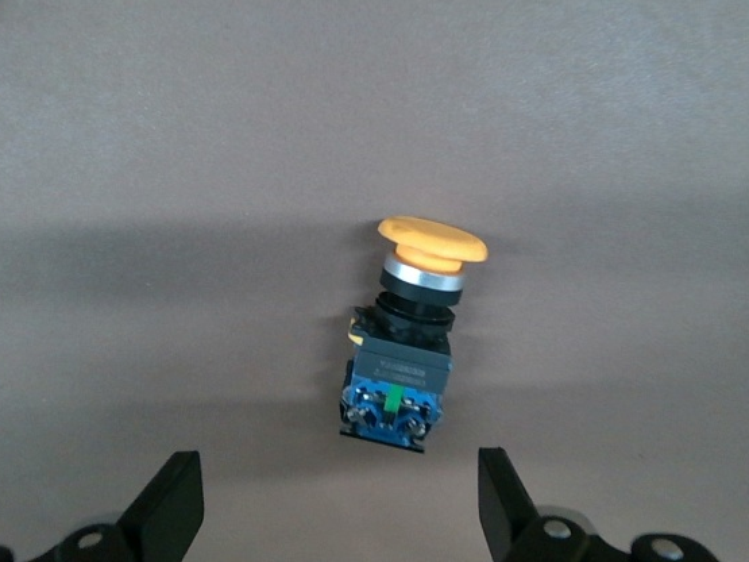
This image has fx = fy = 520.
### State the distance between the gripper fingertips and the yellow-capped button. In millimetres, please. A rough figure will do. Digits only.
75

